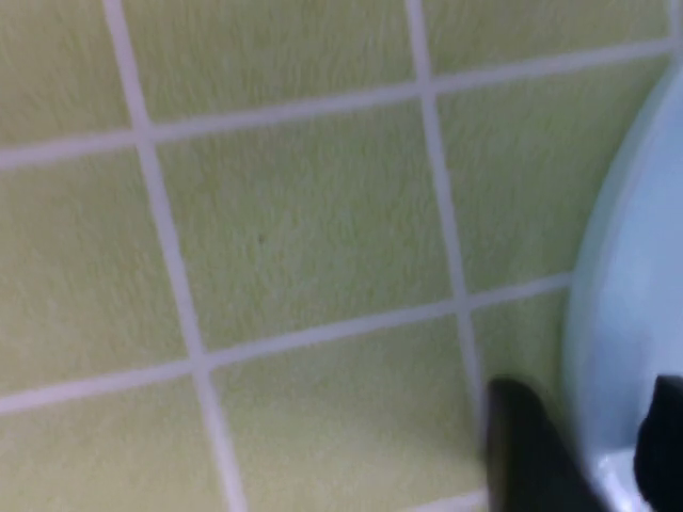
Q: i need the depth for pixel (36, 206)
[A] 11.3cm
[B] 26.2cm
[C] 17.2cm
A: A
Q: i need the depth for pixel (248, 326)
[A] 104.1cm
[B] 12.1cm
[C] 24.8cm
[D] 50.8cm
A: B
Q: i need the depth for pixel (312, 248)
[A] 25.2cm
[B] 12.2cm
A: B
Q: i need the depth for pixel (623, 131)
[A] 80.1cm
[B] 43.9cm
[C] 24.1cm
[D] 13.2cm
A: D
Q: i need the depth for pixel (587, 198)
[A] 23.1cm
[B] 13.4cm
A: B
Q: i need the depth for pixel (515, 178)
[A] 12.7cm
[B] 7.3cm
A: A
